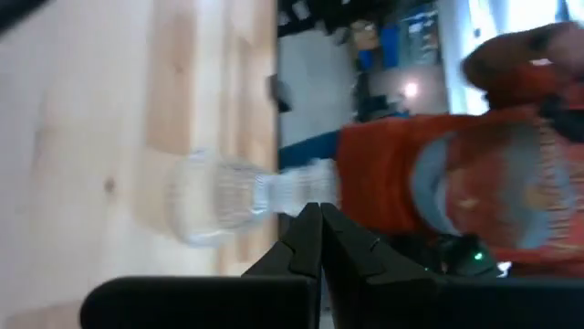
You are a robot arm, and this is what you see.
[request] dist the surface at (88, 51) to the surface at (263, 189) in millimeters? Reply in plain English.
[reply] Taking depth into account, the surface at (88, 51) and the surface at (263, 189) are 193 millimetres apart.
[request] Is the surface at (323, 207) nearer to the point the photo was taken from than the surface at (172, 183)? Write 1 for yes and 0 for no.
[reply] 1
[request] Is the surface at (178, 266) set back farther from the camera than the surface at (76, 157)? Write 1 for yes and 0 for no.
[reply] 1
